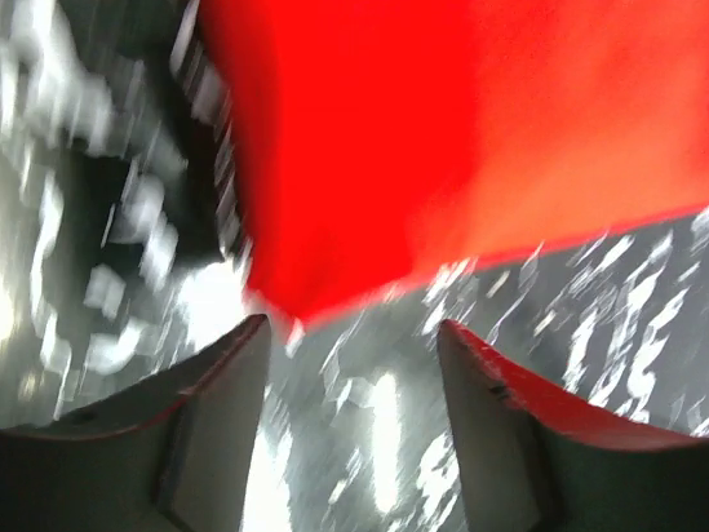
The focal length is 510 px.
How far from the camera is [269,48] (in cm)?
13.8

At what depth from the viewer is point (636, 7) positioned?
0.189 m

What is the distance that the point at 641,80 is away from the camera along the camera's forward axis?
0.203 m

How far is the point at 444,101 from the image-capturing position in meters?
0.165

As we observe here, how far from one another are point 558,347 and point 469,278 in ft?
0.302

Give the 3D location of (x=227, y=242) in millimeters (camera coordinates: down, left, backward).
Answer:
(-8, 42, -168)

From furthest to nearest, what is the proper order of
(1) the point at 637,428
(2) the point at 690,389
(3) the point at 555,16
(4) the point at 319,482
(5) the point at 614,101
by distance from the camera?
(2) the point at 690,389
(4) the point at 319,482
(5) the point at 614,101
(3) the point at 555,16
(1) the point at 637,428

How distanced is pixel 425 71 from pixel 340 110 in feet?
0.106

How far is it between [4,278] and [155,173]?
5.1 cm

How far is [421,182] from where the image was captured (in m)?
0.171

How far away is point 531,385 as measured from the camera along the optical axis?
93 millimetres

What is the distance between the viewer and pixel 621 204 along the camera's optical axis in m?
0.229

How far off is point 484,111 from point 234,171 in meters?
0.087

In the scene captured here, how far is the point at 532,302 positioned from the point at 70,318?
20.3cm

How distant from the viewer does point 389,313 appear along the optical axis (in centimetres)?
21.2

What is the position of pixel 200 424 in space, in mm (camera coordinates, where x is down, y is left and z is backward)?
(27, 26, -86)

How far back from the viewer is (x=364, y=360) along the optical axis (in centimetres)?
21.6

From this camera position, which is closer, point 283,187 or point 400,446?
point 283,187

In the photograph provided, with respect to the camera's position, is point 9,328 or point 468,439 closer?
point 468,439

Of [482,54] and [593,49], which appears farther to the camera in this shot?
[593,49]

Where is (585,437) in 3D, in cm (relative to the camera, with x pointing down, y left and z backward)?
(2.2, -3.0, -6.4)

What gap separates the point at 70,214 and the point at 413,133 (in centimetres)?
10.6

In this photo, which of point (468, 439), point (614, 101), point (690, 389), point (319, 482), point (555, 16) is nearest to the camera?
point (468, 439)
